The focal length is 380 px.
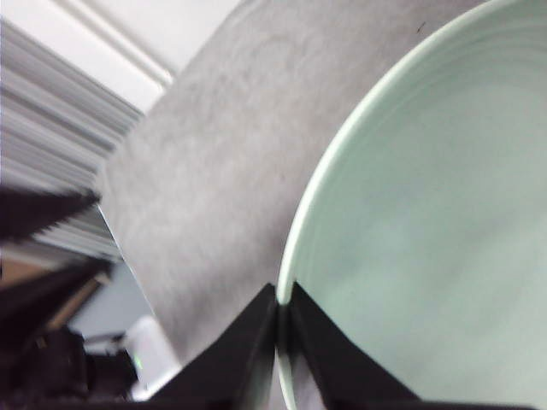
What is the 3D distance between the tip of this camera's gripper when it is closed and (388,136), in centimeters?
6.6

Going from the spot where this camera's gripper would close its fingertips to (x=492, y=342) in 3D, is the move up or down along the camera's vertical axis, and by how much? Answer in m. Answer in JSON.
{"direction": "down", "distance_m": 0.033}

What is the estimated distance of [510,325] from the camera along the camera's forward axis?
175 mm

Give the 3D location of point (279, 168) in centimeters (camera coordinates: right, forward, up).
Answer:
(-0.1, 50.2, 4.6)

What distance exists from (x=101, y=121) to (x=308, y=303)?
1.425 m

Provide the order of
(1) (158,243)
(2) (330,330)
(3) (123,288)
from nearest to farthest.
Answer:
(2) (330,330) → (1) (158,243) → (3) (123,288)

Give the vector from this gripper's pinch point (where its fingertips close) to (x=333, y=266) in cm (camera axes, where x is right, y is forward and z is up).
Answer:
(1.9, 2.3, 0.6)

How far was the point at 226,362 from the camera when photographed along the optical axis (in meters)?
0.078

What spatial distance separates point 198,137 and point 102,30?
0.807 metres

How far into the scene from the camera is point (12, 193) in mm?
229

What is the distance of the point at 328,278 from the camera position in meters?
0.145

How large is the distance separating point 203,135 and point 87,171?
3.333 feet

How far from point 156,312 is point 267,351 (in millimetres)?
467

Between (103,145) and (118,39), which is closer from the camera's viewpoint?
(118,39)

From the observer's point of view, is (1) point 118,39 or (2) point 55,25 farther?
(1) point 118,39

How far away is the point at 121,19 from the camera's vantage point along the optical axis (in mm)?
1154

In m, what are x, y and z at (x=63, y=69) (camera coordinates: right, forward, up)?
(-0.668, 1.195, 0.415)

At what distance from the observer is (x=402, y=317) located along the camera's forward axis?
165 mm

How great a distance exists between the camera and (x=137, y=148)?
677mm

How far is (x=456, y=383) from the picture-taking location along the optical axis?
0.169 meters

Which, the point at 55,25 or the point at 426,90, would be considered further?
the point at 55,25

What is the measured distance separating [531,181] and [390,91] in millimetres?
94

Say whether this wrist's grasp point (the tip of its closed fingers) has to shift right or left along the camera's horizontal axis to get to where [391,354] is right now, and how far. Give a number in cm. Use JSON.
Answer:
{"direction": "right", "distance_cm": 4.5}

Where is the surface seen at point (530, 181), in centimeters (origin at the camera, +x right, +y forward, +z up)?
(10.7, 16.5, 1.0)

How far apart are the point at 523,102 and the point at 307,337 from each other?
5.10 inches

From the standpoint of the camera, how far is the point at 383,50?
1.589ft

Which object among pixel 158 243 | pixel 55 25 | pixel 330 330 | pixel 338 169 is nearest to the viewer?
pixel 330 330
